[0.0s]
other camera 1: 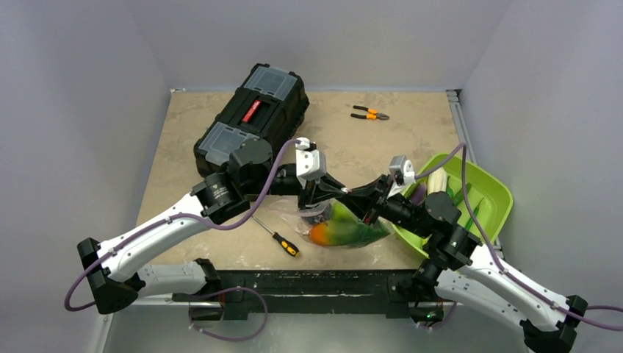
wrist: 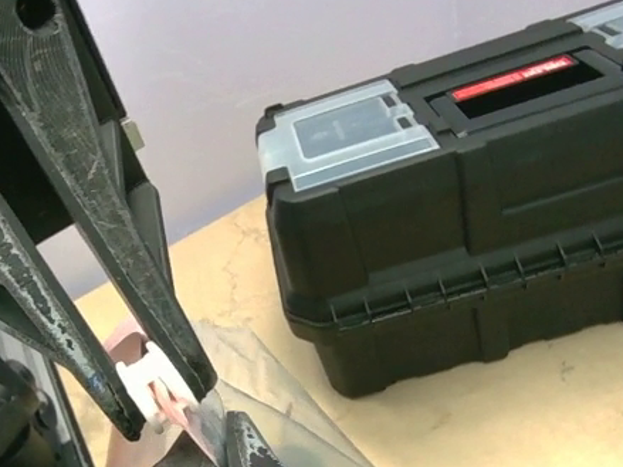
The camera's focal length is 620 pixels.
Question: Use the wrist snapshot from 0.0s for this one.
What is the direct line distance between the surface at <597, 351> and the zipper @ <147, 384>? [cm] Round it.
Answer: 49cm

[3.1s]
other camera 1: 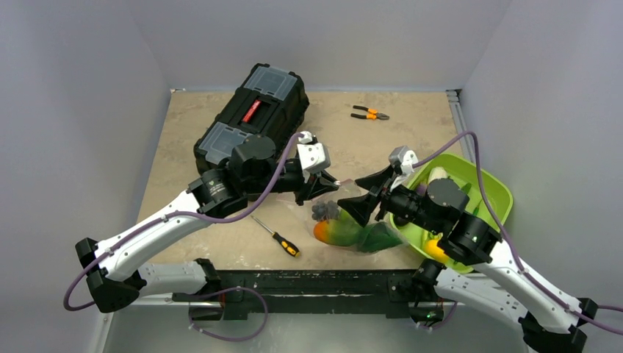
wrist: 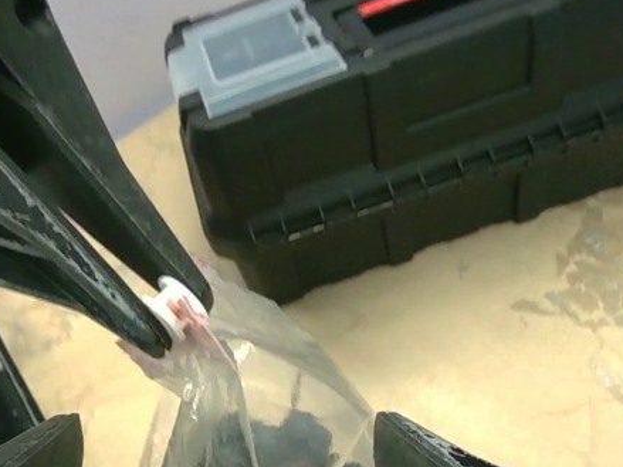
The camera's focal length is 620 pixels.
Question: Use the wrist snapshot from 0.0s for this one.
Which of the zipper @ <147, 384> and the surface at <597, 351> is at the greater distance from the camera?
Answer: the surface at <597, 351>

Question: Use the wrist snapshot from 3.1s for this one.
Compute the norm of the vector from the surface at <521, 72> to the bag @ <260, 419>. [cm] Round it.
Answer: 40cm

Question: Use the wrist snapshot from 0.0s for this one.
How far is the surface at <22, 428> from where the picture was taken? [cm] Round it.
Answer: 47cm

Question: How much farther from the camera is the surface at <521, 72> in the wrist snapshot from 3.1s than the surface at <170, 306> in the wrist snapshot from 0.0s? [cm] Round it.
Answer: 35cm

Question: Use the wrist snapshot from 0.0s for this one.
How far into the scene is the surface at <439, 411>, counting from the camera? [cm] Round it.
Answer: 51cm

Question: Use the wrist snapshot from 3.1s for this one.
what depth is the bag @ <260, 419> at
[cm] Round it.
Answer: 14cm

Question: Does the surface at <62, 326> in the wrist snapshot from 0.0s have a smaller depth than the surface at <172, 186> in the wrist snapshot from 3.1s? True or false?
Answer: true

